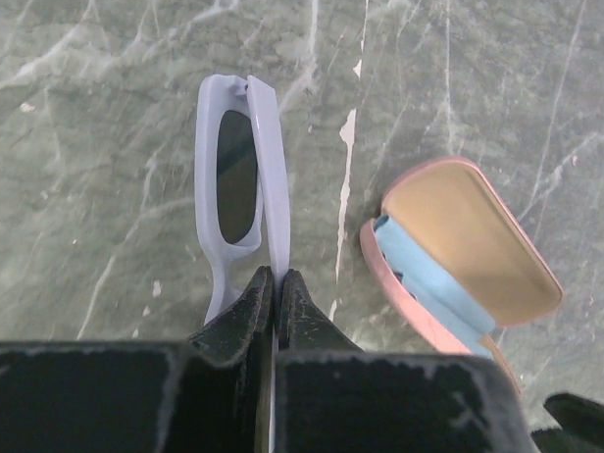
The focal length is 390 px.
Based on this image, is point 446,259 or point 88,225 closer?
point 88,225

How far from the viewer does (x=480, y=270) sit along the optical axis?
27.2 cm

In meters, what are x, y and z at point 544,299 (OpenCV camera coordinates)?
(0.172, 0.052, 0.270)

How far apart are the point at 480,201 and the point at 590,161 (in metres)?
0.236

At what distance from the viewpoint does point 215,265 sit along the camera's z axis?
5.50 inches

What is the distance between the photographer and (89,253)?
16.1cm

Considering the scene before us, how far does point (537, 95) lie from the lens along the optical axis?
322mm

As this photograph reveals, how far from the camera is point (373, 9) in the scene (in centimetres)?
23.0

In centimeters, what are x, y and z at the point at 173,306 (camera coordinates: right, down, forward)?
(-6.1, 3.8, 17.9)

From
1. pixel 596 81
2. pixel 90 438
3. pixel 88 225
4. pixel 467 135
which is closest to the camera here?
pixel 90 438

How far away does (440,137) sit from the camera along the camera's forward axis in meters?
0.265

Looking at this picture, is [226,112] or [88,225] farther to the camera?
[88,225]

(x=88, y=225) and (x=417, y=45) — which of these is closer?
(x=88, y=225)

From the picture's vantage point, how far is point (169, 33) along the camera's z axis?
0.566ft

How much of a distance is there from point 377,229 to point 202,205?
0.114 m

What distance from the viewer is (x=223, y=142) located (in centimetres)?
13.3

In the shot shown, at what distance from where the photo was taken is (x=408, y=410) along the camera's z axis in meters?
0.031

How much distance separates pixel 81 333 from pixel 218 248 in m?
0.078

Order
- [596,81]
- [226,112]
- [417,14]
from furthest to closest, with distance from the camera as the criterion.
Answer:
[596,81] > [417,14] > [226,112]

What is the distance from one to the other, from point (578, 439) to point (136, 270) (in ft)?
0.672

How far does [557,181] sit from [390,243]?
0.731 feet

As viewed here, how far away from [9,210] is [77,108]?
0.159 feet

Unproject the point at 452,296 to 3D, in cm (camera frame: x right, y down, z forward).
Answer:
(10.1, 4.7, 25.7)
